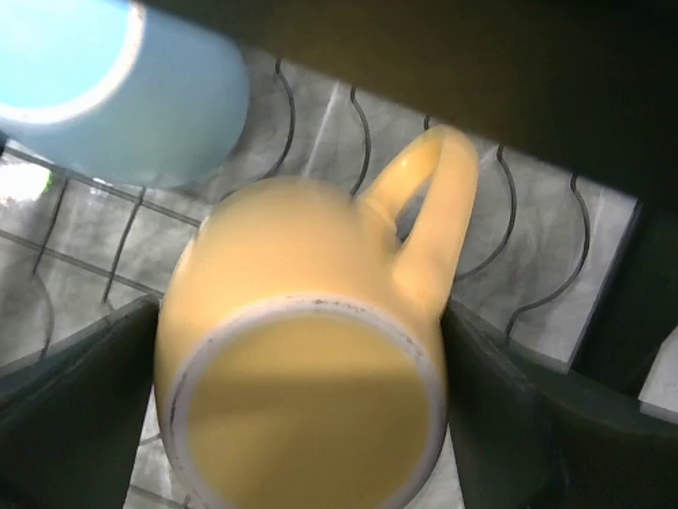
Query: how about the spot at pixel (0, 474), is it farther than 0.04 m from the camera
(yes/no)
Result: Yes
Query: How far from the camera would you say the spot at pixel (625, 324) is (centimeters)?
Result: 22 cm
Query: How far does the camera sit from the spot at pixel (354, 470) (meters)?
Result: 0.11 m
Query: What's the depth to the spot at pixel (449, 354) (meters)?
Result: 0.13 m
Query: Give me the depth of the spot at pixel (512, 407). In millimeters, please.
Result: 89 mm
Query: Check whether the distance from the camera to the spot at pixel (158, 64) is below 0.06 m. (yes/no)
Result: No
